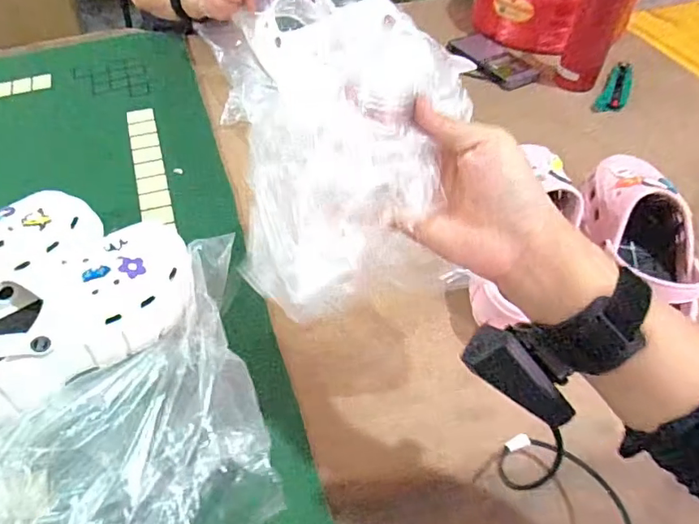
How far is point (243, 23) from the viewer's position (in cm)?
78.8

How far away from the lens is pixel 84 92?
77.3cm

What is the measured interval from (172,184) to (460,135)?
0.462m

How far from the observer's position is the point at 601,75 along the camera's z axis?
2.748 feet

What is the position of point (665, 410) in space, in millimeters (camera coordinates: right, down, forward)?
(172, 82, 297)

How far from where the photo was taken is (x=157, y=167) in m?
0.683

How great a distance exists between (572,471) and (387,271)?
0.868 feet

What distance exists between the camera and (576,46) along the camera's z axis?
0.806m

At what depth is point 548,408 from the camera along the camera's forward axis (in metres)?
0.319

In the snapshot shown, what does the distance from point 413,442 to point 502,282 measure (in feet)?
0.812

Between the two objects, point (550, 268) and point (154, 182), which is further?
point (154, 182)

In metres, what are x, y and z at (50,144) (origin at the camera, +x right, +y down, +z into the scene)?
(-0.433, -0.170, 0.725)

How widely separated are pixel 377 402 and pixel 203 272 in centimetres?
21.8

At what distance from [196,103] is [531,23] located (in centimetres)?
56.1

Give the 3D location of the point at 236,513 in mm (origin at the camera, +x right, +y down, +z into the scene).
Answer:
(-84, 187, 381)

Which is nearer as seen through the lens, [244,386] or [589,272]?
[589,272]

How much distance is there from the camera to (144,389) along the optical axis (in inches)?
18.66

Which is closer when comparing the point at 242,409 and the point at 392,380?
the point at 242,409

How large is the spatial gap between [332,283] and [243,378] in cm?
18.6

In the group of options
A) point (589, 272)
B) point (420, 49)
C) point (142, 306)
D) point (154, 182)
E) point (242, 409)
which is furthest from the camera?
point (420, 49)

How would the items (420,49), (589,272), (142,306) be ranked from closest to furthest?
(589,272) → (142,306) → (420,49)

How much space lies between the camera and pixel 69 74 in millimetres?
783

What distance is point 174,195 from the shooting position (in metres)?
0.649
